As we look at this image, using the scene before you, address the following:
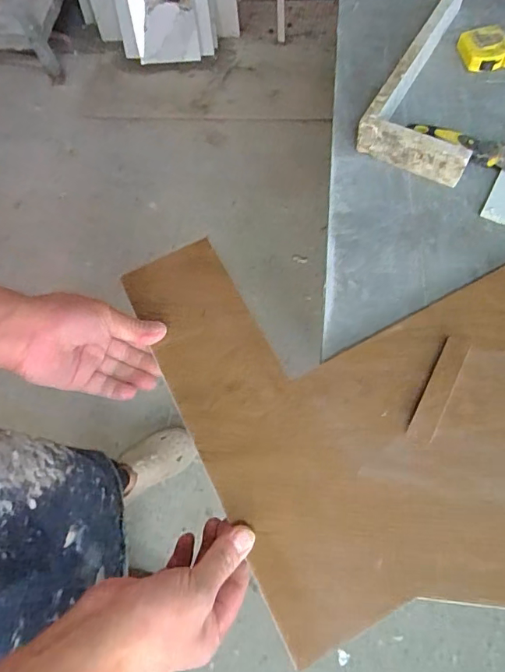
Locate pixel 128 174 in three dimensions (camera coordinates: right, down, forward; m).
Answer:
(-0.417, -0.550, 1.600)

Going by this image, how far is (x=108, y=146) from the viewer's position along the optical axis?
5.348 ft

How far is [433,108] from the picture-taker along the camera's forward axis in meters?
0.556

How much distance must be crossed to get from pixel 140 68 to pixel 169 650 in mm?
1918

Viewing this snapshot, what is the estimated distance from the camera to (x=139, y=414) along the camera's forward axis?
122.8cm

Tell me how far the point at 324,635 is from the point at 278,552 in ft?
0.205

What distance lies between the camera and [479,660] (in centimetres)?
96.7

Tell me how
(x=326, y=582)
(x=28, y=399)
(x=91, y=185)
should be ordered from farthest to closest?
(x=91, y=185) > (x=28, y=399) > (x=326, y=582)

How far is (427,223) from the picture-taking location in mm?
489

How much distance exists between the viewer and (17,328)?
1.266 ft

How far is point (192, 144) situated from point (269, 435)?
56.09 inches

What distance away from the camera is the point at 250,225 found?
150.0 centimetres

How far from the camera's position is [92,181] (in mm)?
1630

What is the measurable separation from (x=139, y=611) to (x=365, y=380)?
242 mm

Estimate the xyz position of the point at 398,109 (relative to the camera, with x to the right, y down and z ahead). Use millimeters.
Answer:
(182, -283, 573)

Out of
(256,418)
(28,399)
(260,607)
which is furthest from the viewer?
(28,399)

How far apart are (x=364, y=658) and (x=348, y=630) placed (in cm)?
81.6

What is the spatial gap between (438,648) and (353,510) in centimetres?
84.0

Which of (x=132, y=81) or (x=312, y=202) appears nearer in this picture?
(x=312, y=202)

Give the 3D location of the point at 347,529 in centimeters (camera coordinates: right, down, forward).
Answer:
(7.5, 15.0, 37.5)

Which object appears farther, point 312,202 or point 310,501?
point 312,202

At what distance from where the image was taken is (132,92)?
5.684ft

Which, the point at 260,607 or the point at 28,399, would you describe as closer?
the point at 260,607
